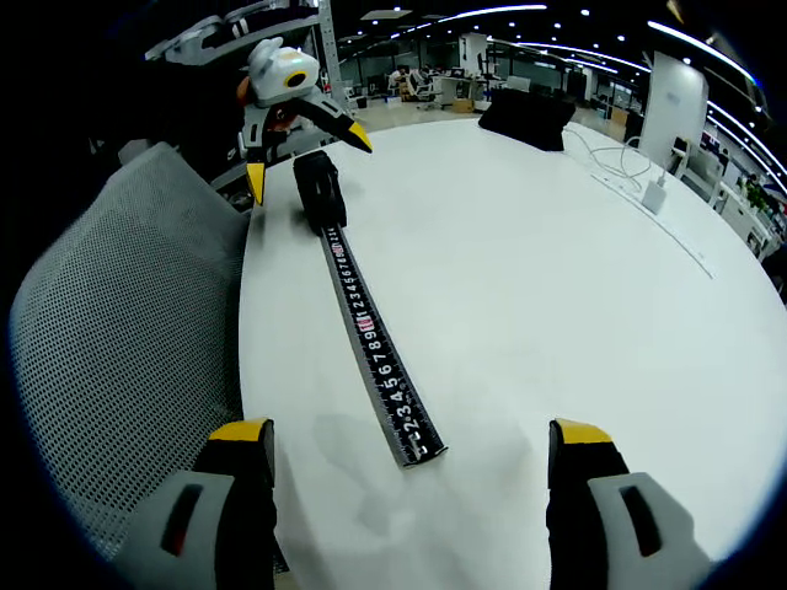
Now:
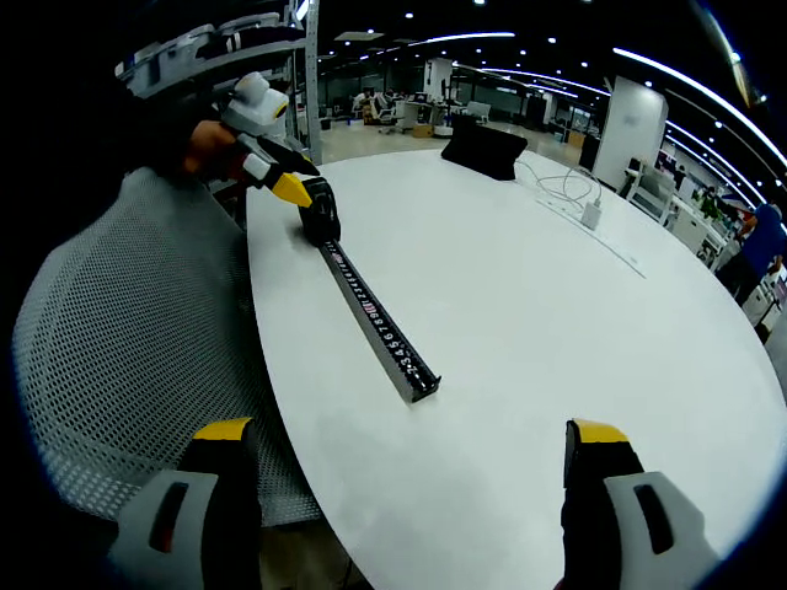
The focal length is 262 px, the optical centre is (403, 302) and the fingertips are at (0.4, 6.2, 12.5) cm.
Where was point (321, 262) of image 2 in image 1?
[320, 253]
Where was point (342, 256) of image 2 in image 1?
[344, 247]
